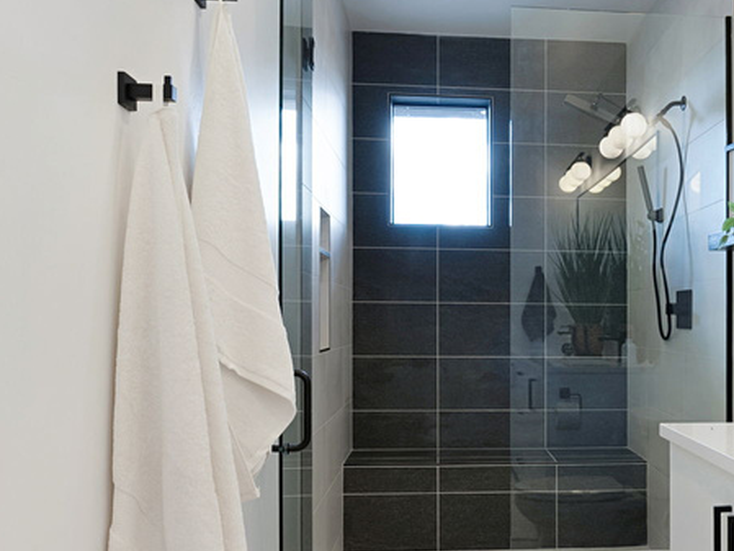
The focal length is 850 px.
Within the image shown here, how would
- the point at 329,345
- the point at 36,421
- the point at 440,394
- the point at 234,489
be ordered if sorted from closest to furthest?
the point at 36,421
the point at 234,489
the point at 329,345
the point at 440,394

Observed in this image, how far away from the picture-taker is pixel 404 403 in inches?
178

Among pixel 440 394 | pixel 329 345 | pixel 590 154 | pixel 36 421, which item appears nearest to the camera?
pixel 36 421

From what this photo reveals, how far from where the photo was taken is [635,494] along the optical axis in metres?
2.75

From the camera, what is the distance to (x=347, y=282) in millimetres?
4414

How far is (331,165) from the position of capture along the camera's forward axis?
3.80m

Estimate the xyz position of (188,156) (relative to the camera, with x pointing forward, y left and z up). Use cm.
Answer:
(166, 31, 22)

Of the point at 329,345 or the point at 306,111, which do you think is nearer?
the point at 306,111

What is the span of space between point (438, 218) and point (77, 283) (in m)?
3.50

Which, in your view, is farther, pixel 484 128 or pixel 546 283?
pixel 484 128

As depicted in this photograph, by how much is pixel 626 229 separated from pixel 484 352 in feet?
6.01

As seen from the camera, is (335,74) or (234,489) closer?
(234,489)

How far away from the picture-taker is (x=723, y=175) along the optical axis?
278cm

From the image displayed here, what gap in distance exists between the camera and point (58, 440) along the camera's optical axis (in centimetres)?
113

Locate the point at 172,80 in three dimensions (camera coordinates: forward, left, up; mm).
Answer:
(1543, 315, 326)

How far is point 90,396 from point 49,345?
0.47ft

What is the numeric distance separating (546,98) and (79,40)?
1.92 meters

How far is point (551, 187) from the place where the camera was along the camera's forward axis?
2829 mm

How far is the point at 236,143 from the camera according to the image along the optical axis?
1556 mm

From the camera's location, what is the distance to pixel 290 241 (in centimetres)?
242

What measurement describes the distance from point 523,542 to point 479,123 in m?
2.49

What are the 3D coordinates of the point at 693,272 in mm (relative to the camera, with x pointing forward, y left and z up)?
(2743, -1108, 12)

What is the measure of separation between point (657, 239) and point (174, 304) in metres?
1.95
